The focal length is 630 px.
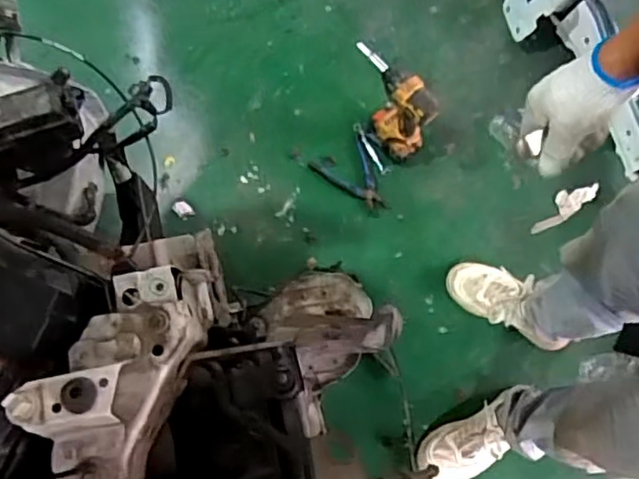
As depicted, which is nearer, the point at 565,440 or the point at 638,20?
the point at 638,20

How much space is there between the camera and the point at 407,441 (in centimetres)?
128.3

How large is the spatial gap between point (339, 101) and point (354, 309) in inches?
23.89

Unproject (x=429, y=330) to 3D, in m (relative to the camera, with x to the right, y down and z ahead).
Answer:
(0.234, 0.194, 1.336)

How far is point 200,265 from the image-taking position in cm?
79.0

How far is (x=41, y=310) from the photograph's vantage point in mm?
485

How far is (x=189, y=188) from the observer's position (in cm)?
140.3

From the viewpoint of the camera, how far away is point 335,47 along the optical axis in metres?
1.53

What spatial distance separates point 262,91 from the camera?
4.922 ft

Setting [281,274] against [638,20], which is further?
[281,274]

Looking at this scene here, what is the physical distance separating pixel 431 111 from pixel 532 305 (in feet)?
1.37

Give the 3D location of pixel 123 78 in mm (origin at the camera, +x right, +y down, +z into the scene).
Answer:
(-463, -378, 1481)

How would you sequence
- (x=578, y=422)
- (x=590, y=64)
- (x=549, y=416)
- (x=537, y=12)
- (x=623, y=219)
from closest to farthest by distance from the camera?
(x=590, y=64) < (x=623, y=219) < (x=578, y=422) < (x=549, y=416) < (x=537, y=12)

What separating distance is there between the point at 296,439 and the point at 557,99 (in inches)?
15.79

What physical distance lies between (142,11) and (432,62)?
72.8 cm

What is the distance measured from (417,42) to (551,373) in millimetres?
845

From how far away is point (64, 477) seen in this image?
0.47 m

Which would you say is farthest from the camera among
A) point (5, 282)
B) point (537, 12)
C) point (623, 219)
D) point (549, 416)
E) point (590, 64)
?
point (537, 12)

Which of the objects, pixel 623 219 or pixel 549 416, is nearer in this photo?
pixel 623 219

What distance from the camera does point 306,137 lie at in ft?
4.84

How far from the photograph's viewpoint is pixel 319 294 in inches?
43.03

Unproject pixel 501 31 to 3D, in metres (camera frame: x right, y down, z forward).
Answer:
(0.458, -0.524, 1.581)

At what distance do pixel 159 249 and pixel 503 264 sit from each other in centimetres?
86.3
